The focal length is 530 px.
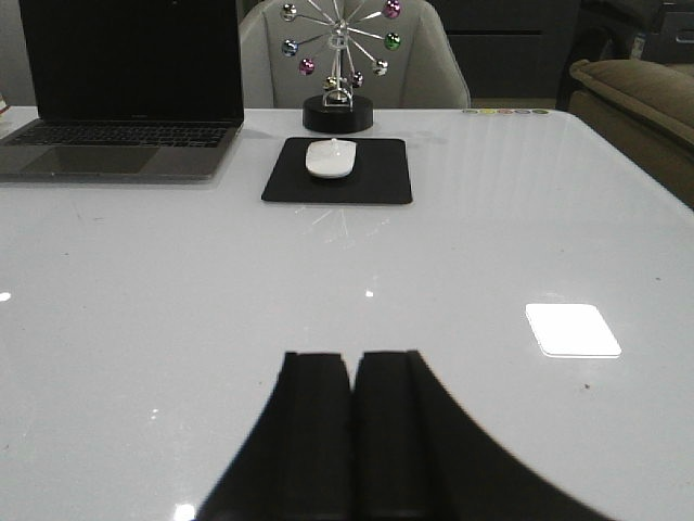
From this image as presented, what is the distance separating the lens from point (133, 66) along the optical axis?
0.76 meters

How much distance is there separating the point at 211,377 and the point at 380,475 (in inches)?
11.33

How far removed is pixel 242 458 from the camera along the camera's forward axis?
8.0 cm

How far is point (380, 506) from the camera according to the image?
0.07 meters

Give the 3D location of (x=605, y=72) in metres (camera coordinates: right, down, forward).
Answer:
(0.720, -0.483, 1.481)

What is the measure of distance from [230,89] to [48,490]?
60.6 centimetres

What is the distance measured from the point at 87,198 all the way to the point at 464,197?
1.341 feet

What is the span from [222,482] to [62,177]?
630 mm

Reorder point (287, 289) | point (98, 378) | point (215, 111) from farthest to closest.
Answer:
point (215, 111), point (287, 289), point (98, 378)

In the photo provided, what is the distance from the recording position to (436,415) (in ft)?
0.29

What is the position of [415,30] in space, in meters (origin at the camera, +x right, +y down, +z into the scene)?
(0.129, -0.388, 0.961)

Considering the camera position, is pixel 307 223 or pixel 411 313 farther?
pixel 307 223

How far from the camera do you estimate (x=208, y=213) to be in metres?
0.55

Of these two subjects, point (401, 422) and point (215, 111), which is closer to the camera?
point (401, 422)

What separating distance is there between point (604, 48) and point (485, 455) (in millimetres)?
2104

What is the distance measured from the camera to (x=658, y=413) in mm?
325

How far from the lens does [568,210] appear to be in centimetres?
55.9

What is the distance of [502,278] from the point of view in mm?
448

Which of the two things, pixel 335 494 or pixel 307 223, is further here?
pixel 307 223

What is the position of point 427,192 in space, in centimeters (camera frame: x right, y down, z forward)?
(9.4, -6.2, 59.5)

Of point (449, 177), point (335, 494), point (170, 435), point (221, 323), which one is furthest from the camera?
point (449, 177)

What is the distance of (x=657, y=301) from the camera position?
0.42m

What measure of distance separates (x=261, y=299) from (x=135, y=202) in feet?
0.77
